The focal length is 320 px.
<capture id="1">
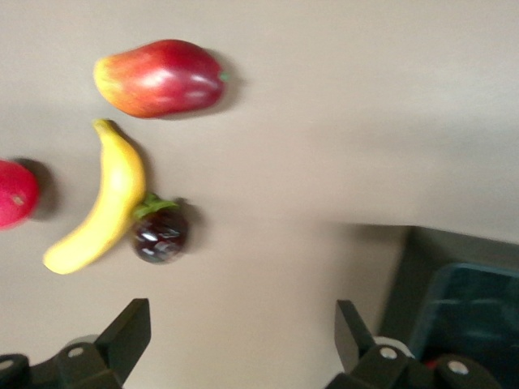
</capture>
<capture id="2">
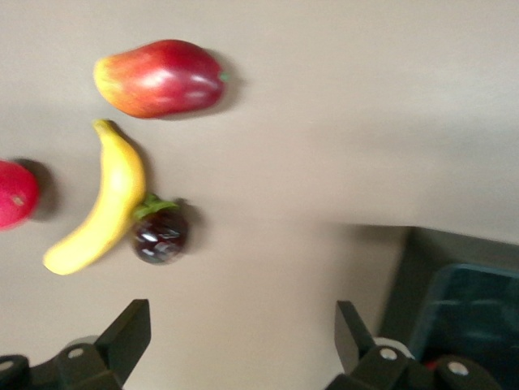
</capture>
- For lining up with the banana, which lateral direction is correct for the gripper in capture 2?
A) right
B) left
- B) left
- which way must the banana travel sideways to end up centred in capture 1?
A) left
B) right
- B) right
